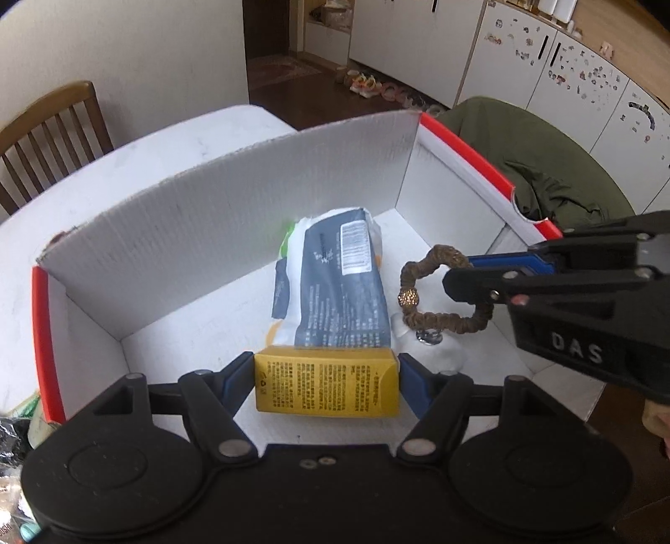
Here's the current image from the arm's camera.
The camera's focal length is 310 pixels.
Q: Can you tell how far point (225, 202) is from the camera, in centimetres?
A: Close to 17.6 cm.
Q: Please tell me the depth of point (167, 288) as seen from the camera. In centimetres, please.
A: Its depth is about 19.8 cm.
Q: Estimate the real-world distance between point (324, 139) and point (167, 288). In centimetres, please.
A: Somewhere around 14.5 cm.
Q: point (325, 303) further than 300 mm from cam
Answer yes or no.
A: no
